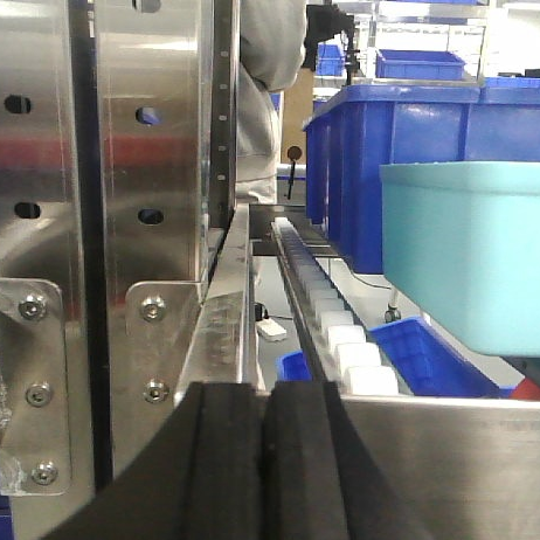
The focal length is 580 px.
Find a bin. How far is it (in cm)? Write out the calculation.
Location: (511, 256)
Opposite edges: (509, 163), (509, 355)
Span in the image = 355 - 163 = 192 px
True span ~ 10.7 cm
Depth = focal length * true span / span in the image = 580 * 10.7 / 192 = 32.3 cm
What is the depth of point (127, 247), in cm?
27.9
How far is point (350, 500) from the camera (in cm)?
7.8
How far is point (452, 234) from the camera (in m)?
0.337
